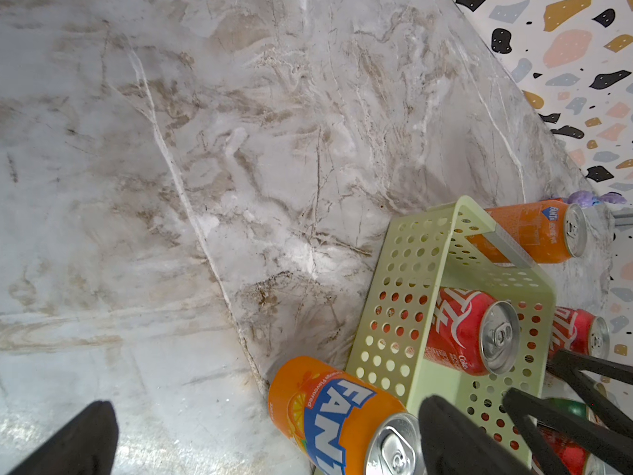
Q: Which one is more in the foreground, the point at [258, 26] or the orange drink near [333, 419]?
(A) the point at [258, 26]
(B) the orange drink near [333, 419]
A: (B)
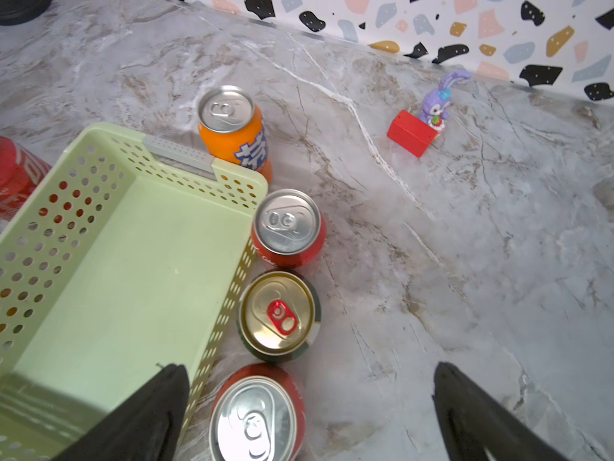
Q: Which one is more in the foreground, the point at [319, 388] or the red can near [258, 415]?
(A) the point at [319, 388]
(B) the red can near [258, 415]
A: (B)
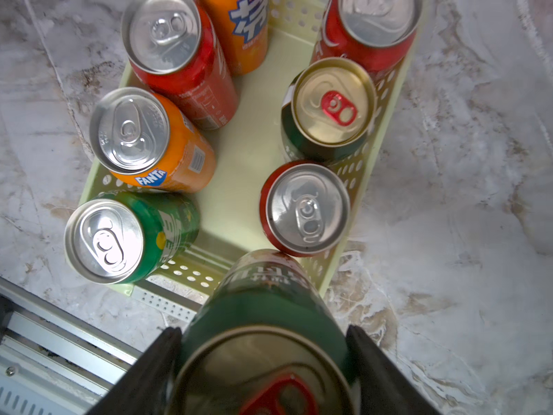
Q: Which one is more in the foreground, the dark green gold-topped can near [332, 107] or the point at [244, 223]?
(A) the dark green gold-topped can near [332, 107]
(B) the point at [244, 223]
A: (A)
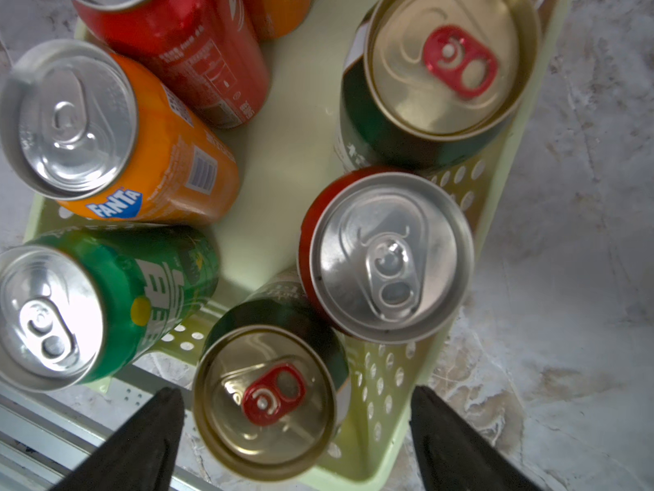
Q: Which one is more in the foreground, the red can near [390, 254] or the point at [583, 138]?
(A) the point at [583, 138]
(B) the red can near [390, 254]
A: (B)
